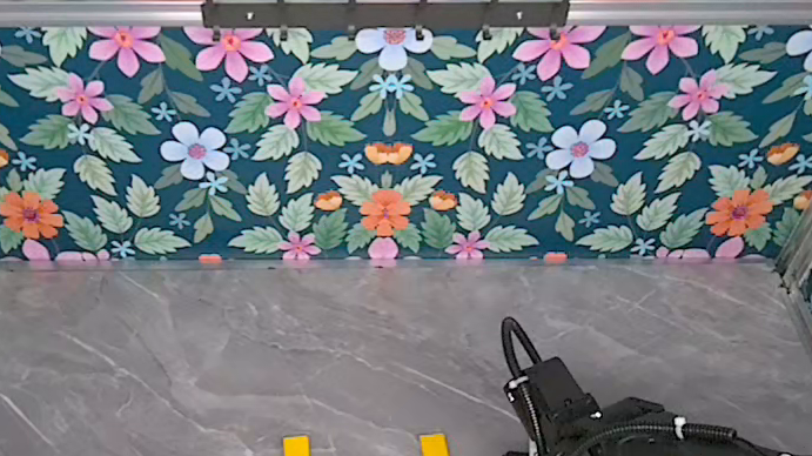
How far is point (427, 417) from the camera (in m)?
1.070
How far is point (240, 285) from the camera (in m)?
1.209
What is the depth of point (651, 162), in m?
1.142
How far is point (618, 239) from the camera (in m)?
1.237
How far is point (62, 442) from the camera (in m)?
1.046
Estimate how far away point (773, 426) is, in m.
1.056
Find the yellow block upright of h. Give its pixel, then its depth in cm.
(296, 453), 102.3 cm
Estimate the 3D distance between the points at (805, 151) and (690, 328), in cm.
26.9
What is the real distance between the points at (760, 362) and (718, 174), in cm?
25.7
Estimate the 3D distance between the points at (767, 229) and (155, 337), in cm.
87.3
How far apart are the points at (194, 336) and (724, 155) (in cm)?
73.7
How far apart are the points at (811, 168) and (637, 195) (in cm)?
22.3
